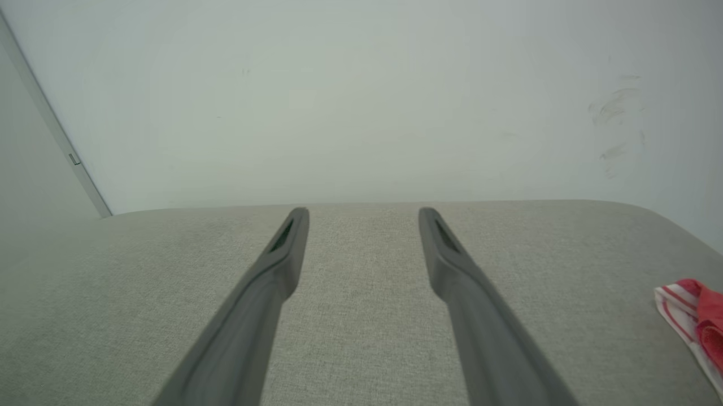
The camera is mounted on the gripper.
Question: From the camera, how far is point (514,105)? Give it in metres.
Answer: 0.545 m

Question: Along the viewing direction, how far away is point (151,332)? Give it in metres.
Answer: 0.282 m

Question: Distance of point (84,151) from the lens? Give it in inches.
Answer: 32.8 in

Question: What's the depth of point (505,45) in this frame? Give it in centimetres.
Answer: 50.3 cm

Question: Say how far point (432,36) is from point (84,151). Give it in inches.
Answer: 41.6 in

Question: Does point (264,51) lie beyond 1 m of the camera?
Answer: nope

